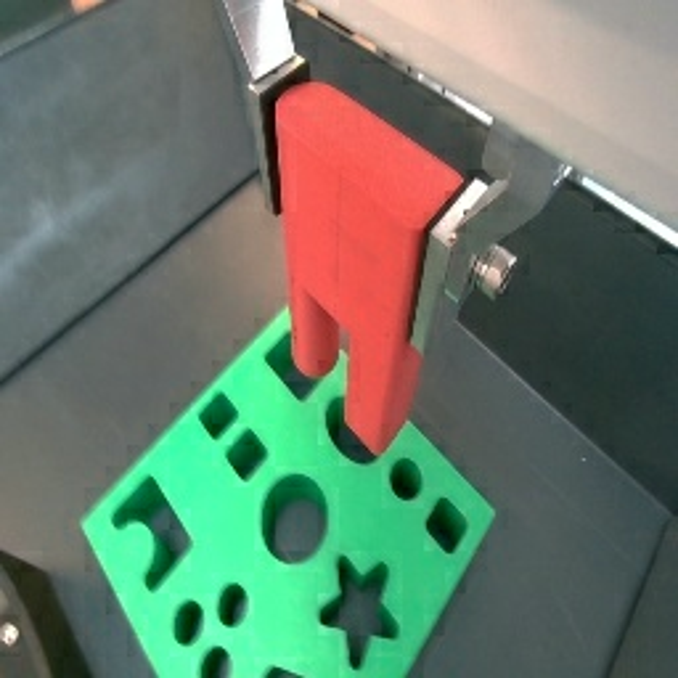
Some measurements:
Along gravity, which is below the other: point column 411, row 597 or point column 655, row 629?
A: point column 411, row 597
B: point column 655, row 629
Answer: B
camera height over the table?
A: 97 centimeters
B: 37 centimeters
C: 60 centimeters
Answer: B
